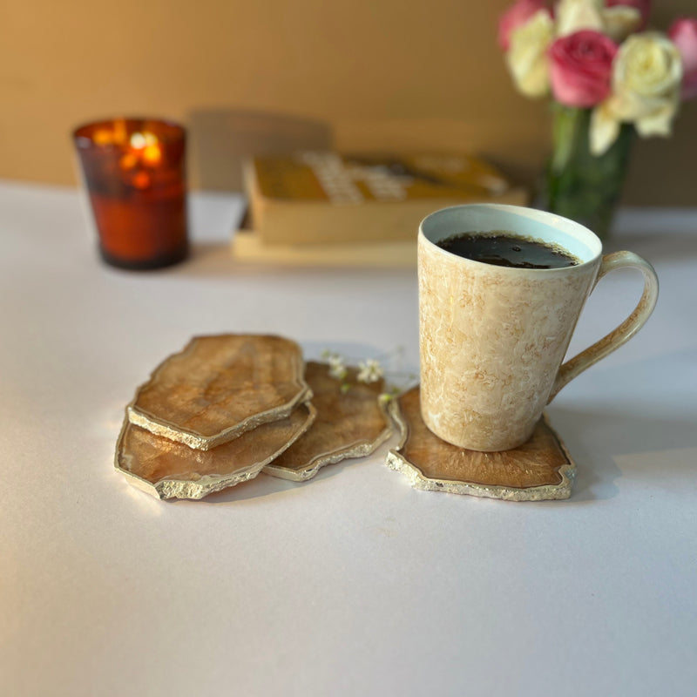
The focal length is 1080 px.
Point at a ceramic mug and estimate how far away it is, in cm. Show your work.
Position in the image: (507, 324)
Opposite edges: (446, 439), (563, 218)
Size in the image = sqrt((563 - 446)^2 + (439 - 218)^2) = 250 px
Real size: about 12.3 cm
Distance = focal length * real size / size in the image = 1080 * 12.3 / 250 = 53.1 cm
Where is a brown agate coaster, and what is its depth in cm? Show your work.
Position in the image: (199, 464)
Opposite edges: (120, 471), (308, 426)
Size in the image = sqrt((308 - 120)^2 + (471 - 426)^2) = 193 px
Real size: about 9.7 cm
Distance = focal length * real size / size in the image = 1080 * 9.7 / 193 = 54.3 cm
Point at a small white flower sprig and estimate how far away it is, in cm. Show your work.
Position in the image: (364, 375)
Opposite edges: (322, 358), (412, 382)
Size in the image = sqrt((412 - 322)^2 + (382 - 358)^2) = 93 px
Real size: about 5.3 cm
Distance = focal length * real size / size in the image = 1080 * 5.3 / 93 = 61.5 cm
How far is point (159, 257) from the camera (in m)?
0.731
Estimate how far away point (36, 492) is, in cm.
53.4
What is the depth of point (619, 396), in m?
0.616
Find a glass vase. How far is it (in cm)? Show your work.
Position in the image: (585, 172)
Opposite edges: (578, 109), (600, 238)
Size in the image = sqrt((600 - 578)^2 + (238 - 109)^2) = 131 px
Real size: about 9.0 cm
Distance = focal length * real size / size in the image = 1080 * 9.0 / 131 = 74.2 cm
